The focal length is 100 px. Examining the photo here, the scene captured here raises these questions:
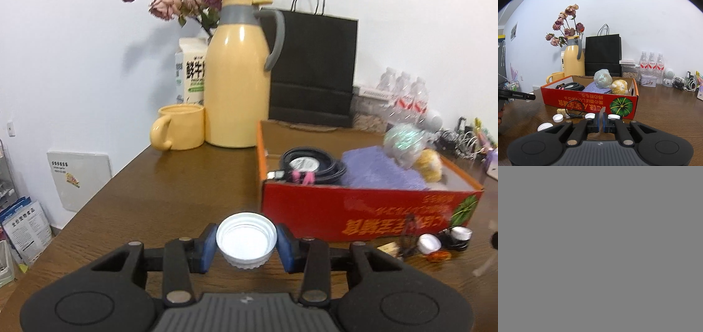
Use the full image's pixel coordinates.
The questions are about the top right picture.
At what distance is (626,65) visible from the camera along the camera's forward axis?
549 mm

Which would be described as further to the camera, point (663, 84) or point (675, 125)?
point (663, 84)

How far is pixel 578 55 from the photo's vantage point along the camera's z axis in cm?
51.1

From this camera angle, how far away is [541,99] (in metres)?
0.38

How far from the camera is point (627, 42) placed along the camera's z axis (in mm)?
619

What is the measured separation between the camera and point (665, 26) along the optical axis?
1.512 ft

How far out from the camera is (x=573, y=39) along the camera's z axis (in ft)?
1.67

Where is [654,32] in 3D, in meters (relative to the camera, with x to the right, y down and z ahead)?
(0.399, -0.447, 0.516)

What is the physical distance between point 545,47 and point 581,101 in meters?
0.99

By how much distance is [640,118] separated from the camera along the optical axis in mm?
249

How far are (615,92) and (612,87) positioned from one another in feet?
0.06

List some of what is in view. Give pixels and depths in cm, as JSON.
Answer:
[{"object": "black paper bag", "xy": [603, 54], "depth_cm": 60.7}]

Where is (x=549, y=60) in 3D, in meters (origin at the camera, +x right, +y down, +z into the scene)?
(-0.559, -0.353, 0.900)

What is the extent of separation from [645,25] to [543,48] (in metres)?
1.07

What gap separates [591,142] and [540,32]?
131.5 centimetres

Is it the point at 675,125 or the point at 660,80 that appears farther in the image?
the point at 660,80

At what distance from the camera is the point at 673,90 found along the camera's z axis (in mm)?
480

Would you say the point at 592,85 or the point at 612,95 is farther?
the point at 592,85
